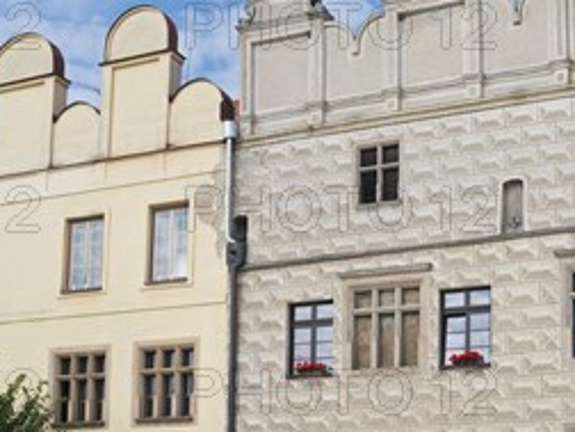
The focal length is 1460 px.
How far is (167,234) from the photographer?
3017cm

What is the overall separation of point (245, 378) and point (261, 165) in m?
4.21

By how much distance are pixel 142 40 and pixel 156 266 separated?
4.94 m

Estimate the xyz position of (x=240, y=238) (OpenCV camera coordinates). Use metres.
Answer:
(-0.92, 0.45, 28.95)

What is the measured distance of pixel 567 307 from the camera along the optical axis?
25.0 metres

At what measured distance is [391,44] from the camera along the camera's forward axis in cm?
2795

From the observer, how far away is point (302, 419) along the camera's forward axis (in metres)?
27.4

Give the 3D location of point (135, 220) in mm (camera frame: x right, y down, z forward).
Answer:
(-3121, 101, 30460)

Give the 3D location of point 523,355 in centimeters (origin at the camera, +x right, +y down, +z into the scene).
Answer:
(412, 243, 2516)

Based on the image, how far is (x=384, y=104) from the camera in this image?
27826mm

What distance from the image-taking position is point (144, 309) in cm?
2993

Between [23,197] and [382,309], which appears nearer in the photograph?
[382,309]

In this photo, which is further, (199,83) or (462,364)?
(199,83)

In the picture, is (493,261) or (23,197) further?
(23,197)

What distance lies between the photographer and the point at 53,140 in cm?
3229

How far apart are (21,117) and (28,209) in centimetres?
219

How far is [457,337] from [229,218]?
5473 mm

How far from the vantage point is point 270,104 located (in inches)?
1153

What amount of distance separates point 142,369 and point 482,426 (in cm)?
773

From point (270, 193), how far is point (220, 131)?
186cm

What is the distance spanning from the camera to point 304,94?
95.0 feet
